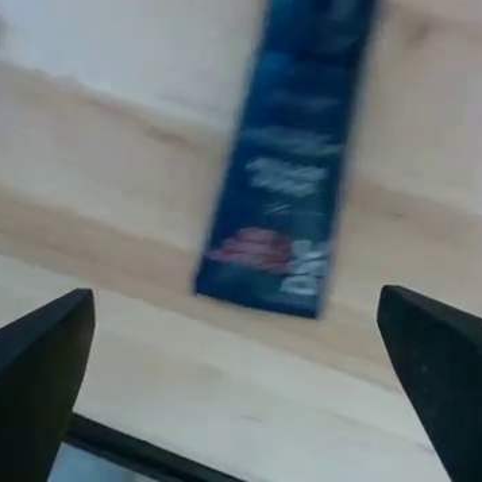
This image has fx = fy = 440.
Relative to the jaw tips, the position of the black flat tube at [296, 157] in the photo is higher.
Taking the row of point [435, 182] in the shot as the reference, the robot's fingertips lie below it.
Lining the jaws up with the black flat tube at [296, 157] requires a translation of 0.5 inches right and 1.4 inches up.
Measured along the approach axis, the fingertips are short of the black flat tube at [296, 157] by 0.8 inches.
